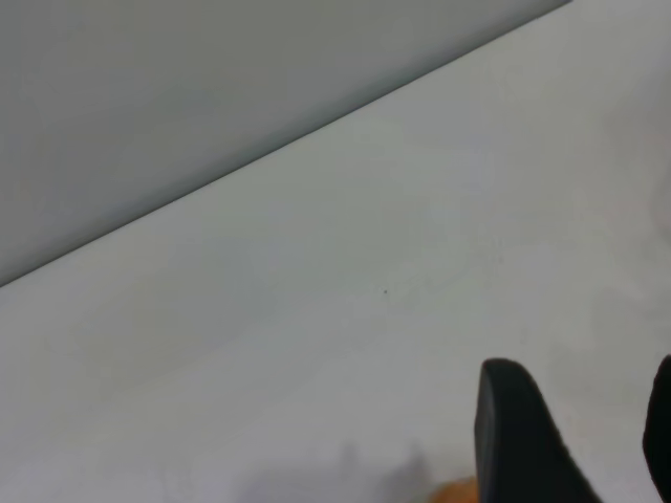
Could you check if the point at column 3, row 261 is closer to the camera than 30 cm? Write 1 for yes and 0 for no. 0
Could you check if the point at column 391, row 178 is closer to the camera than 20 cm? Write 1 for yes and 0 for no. 0
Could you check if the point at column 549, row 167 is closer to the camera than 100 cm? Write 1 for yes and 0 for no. 1
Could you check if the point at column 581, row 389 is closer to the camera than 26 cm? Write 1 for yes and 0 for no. 0
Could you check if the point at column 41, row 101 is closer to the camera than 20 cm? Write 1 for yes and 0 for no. 0
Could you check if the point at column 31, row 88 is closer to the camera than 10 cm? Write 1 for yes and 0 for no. 0
